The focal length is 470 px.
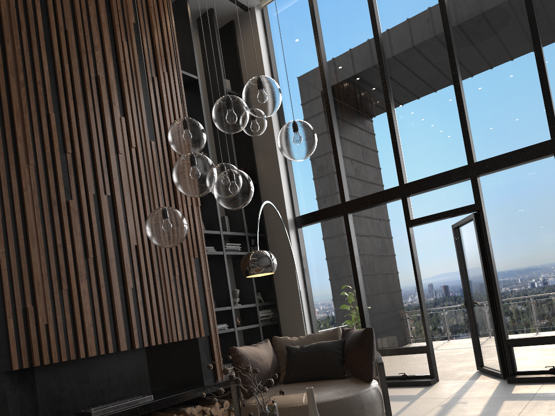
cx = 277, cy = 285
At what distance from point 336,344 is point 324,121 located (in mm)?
3556

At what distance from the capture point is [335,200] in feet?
22.1

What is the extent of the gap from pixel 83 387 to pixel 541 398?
4.45 meters

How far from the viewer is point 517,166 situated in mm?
5290

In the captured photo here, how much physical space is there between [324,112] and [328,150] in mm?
556

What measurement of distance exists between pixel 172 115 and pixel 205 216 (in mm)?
1396

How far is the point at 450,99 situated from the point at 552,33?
3.80 feet

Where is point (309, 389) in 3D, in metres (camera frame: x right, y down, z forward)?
(0.16, 0.51, 2.32)

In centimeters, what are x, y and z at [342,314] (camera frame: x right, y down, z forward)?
(93, 42, 674)

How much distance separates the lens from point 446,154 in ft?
18.9

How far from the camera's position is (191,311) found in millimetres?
5565

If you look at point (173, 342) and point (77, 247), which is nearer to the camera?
point (77, 247)

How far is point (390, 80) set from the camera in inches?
242

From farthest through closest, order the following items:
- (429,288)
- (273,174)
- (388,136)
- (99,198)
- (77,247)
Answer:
(429,288), (273,174), (388,136), (99,198), (77,247)

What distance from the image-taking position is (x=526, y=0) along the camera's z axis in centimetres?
507

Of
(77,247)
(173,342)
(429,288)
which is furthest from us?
(429,288)

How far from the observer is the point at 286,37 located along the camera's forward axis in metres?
7.11

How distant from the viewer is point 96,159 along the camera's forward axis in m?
4.85

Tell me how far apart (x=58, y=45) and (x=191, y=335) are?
10.8 feet

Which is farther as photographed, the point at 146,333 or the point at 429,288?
the point at 429,288

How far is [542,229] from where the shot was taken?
517 centimetres

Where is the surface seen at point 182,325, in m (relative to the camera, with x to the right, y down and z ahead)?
(-1.08, 0.46, 5.42)
